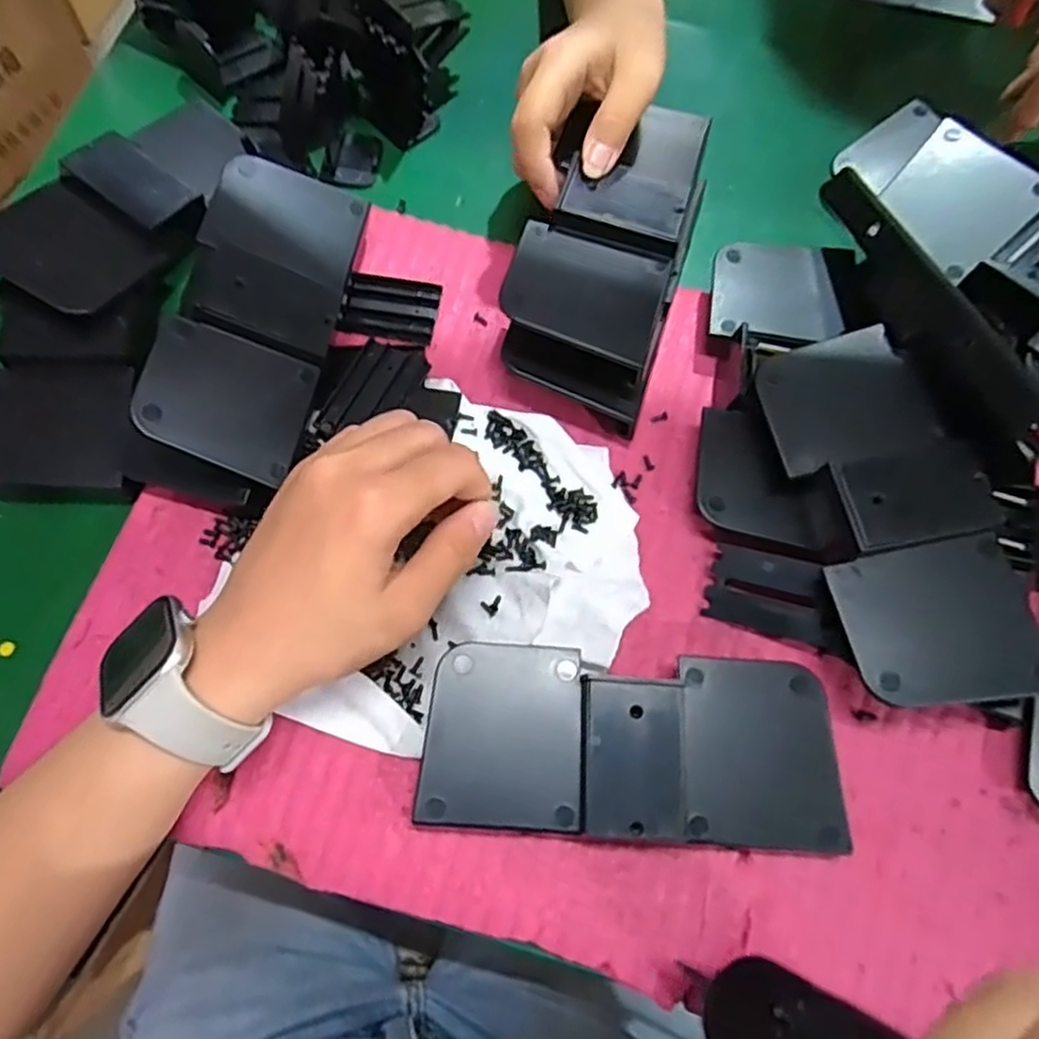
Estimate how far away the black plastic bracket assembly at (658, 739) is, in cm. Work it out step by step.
Edges: (424, 733), (837, 761)
Physical span ~ 16.7 cm
Span in the image = sqrt((837 - 424)**2 + (761 - 733)**2) = 414 px
Focal length ~ 710 px
Distance from the camera = focal length * physical span / span in the image = 710 * 16.7 / 414 = 28.6 cm
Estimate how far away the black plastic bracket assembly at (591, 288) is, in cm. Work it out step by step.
Edges: (651, 105), (565, 396)
Physical span ~ 15.1 cm
Span in the image = sqrt((651 - 565)**2 + (396 - 105)**2) = 303 px
Distance from the camera = focal length * physical span / span in the image = 710 * 15.1 / 303 = 35.4 cm
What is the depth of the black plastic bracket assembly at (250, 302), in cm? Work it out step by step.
Edges: (313, 179), (197, 458)
Physical span ~ 14.0 cm
Span in the image = sqrt((313 - 197)**2 + (458 - 179)**2) = 302 px
Distance from the camera = focal length * physical span / span in the image = 710 * 14.0 / 302 = 32.9 cm
